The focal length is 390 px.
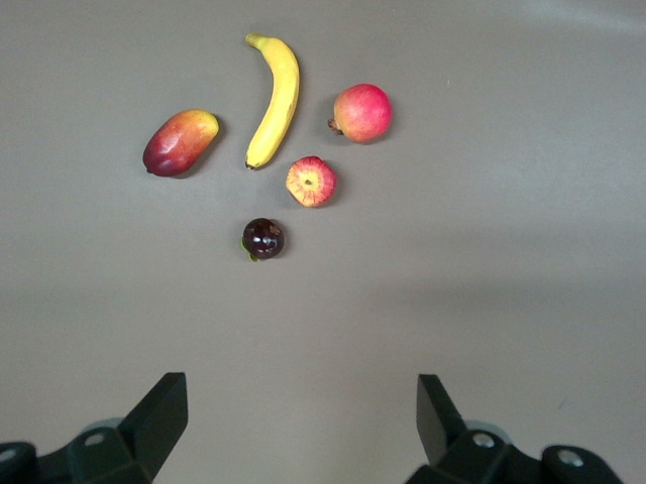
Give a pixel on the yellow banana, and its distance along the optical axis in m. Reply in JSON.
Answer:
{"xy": [276, 95], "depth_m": 0.542}

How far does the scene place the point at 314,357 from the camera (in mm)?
623

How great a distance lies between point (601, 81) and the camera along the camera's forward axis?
551 mm

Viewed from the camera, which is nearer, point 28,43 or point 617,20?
point 617,20

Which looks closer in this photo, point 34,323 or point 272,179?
point 272,179

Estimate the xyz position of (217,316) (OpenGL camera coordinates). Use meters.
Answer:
(-0.173, -0.111, -0.623)

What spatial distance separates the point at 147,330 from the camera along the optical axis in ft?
2.072

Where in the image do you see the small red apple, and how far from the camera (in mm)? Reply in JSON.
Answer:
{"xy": [311, 182], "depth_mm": 527}

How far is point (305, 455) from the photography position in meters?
0.644

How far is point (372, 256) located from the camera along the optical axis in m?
0.598

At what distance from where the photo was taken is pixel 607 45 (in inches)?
21.46

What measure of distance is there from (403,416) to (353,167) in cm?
40.3

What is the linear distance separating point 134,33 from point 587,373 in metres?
0.861

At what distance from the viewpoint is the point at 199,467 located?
2.157 feet

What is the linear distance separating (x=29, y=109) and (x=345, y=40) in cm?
49.2

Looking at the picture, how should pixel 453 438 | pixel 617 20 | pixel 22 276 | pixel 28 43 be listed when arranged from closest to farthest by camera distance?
pixel 453 438
pixel 617 20
pixel 28 43
pixel 22 276

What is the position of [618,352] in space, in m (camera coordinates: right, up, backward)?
(0.448, -0.163, -0.595)

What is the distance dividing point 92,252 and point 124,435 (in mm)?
597

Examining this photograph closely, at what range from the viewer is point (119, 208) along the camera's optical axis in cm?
60.9
